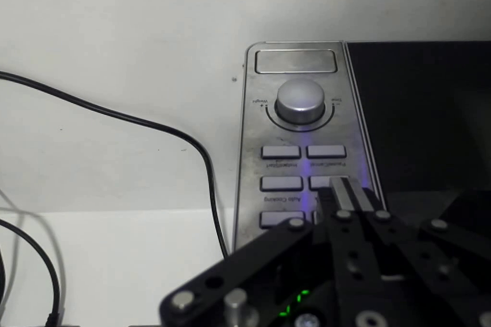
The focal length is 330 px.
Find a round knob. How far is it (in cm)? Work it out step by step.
Pixel: (300, 105)
Endpoints: (276, 101), (323, 101)
Size in pixels = 323 − 276 = 47 px
True size ≈ 3.0 cm
Depth = focal length × true size ÷ size in pixels = 330 × 3.0 ÷ 47 = 21.1 cm
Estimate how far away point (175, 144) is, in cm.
38.1
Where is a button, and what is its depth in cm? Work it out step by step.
Pixel: (283, 183)
Endpoints: (260, 183), (302, 183)
Size in pixels = 302 − 260 = 42 px
True size ≈ 2.3 cm
Depth = focal length × true size ÷ size in pixels = 330 × 2.3 ÷ 42 = 18.1 cm
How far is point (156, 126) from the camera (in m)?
0.351
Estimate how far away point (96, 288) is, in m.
0.450
